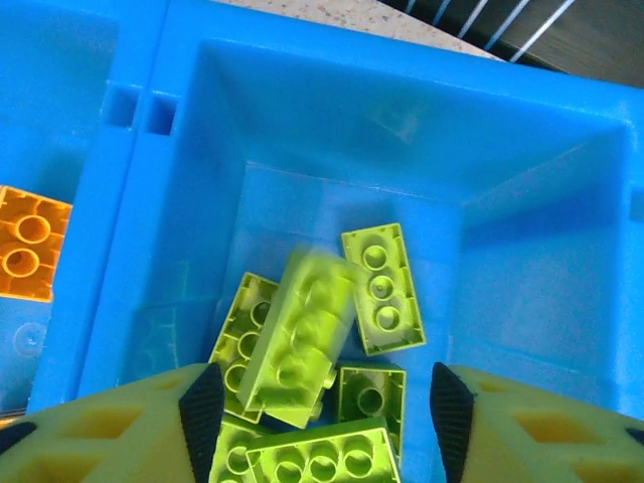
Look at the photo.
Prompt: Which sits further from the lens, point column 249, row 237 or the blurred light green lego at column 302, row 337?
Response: point column 249, row 237

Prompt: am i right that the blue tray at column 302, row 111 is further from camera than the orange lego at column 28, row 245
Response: no

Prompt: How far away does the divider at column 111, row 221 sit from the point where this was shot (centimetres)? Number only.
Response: 10.2

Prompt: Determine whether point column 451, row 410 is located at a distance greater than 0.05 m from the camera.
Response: yes

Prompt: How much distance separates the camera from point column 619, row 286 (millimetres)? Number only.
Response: 114

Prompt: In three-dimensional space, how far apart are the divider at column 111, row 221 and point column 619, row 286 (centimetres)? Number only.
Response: 14.4

